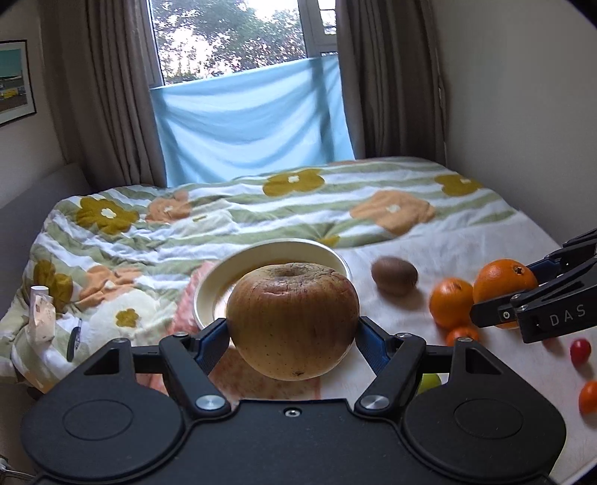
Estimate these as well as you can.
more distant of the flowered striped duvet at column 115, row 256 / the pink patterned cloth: The flowered striped duvet
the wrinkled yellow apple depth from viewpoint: 12 centimeters
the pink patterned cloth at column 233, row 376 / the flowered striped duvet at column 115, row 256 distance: 88 centimeters
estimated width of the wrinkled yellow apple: 6 centimeters
